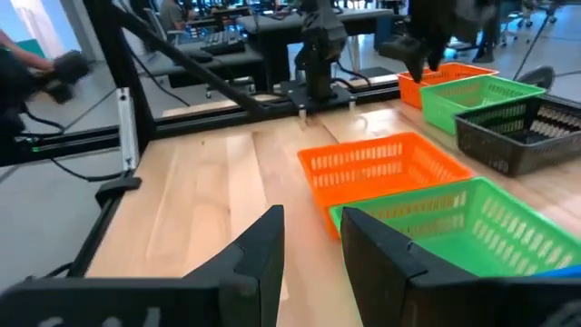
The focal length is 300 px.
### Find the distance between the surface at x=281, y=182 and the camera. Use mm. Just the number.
405

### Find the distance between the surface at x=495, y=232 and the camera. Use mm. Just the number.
258

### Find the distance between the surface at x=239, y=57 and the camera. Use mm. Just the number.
885

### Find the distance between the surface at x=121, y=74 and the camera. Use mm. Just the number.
508

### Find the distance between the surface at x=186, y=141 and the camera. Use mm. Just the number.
554

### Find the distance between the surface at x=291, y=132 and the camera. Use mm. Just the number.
546

